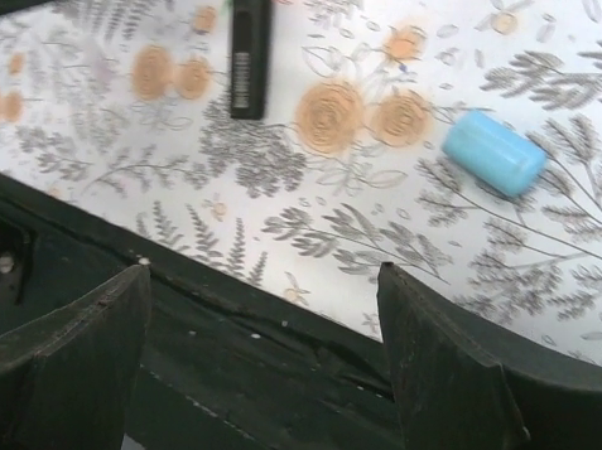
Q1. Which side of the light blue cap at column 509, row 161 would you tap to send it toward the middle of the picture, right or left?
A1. Right.

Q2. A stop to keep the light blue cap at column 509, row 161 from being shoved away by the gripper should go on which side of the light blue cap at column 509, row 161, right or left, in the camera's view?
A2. Right.

